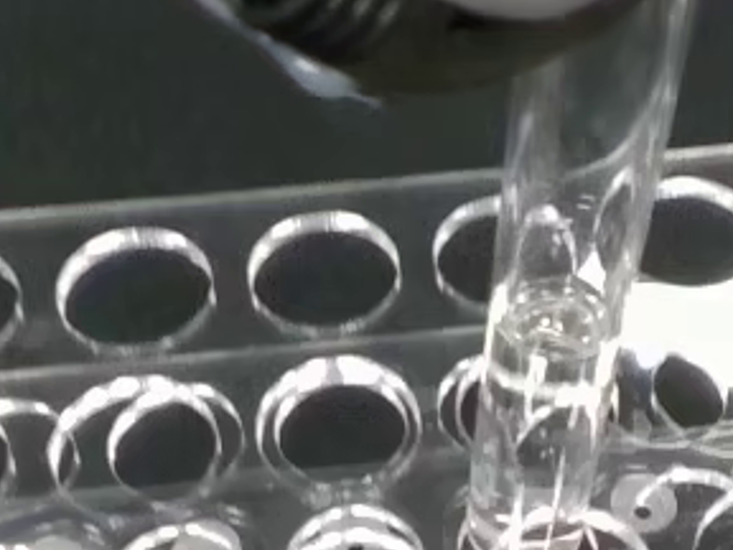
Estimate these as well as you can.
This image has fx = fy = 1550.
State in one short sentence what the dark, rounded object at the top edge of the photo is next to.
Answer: It is next to the upper part of the clear tube.
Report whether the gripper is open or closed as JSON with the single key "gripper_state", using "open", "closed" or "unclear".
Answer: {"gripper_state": "unclear"}
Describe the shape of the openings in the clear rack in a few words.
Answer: Round holes
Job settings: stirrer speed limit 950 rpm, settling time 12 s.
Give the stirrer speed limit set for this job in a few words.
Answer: 950 rpm
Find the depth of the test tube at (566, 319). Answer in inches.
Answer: 5.9
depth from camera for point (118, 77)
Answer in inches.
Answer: 12.9
